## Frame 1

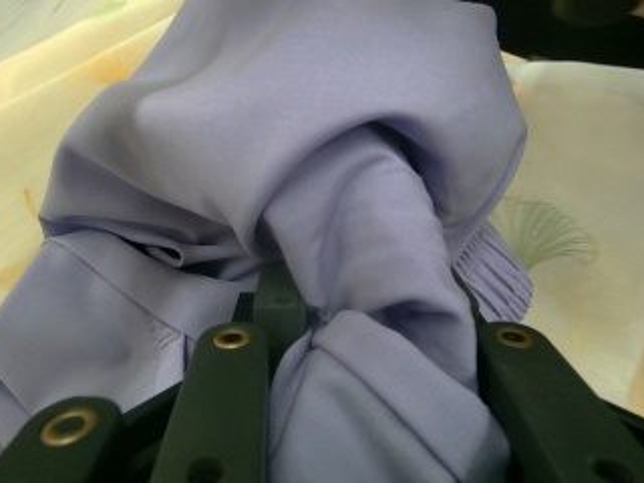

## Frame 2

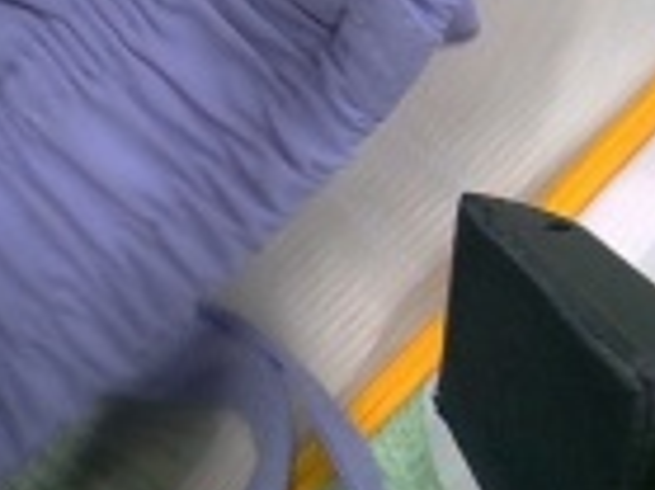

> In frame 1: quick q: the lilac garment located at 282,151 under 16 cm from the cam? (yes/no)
Yes.
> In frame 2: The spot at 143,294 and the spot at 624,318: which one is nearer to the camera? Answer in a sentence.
Out of the spot at 143,294 and the spot at 624,318, closest to the camera is the spot at 624,318.
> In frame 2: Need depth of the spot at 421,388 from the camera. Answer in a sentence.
The spot at 421,388 has a depth from the camera of 15.8 cm.
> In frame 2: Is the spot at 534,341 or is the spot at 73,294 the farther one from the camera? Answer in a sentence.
Depth comparison of the spot at 534,341 and the spot at 73,294: the farther is the spot at 73,294.
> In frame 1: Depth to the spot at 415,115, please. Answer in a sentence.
The camera is separated from the spot at 415,115 by 8.4 cm.
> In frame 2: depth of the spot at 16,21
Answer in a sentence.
Along the camera's viewing axis, the spot at 16,21 is 15.1 cm out.
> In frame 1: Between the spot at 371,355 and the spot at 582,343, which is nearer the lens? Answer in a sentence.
Depth-wise, of the spot at 582,343 and the spot at 371,355, the nearer is the spot at 371,355.
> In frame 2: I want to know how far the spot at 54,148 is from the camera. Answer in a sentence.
The depth at the spot at 54,148 is 14.4 cm.
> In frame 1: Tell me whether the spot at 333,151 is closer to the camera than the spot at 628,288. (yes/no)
Yes.
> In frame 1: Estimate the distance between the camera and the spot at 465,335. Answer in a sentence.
The z-distance from the camera to the spot at 465,335 is 7.2 cm.
